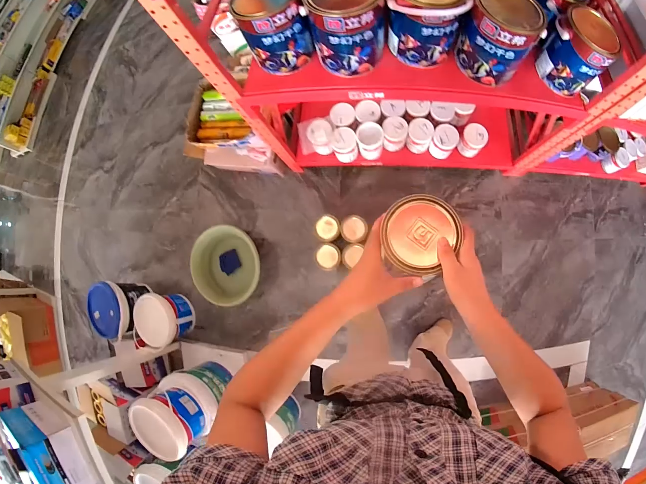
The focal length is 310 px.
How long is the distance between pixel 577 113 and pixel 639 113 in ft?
0.76

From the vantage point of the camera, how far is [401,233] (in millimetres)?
408

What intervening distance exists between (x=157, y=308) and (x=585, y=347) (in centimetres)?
233.0

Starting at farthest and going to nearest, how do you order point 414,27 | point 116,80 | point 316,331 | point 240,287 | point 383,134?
point 116,80
point 240,287
point 383,134
point 414,27
point 316,331

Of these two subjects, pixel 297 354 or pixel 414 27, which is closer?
pixel 297 354

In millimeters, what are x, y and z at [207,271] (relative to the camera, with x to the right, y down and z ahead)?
(-616, 163, 1556)

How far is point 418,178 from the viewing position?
55.96 inches

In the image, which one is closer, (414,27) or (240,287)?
(414,27)

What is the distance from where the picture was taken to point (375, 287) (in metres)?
0.39

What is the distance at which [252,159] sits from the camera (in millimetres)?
1362

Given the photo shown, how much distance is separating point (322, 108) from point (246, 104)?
67.0 cm

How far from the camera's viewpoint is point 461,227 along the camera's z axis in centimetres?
39.5

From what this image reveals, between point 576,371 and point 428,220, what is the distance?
176.4 centimetres

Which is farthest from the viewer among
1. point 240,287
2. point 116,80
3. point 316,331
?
point 116,80

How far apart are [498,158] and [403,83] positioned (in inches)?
23.88

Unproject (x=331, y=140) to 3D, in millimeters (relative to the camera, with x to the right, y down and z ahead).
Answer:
(26, -404, 1193)

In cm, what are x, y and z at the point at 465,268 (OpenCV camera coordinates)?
(18.0, 3.7, 36.1)

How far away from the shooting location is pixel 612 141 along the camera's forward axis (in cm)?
97.1

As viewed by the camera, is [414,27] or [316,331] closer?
[316,331]

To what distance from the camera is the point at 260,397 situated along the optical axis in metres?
0.37

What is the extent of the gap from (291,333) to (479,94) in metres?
1.19

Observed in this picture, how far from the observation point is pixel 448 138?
1.12 m

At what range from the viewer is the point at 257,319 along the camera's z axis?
1526mm
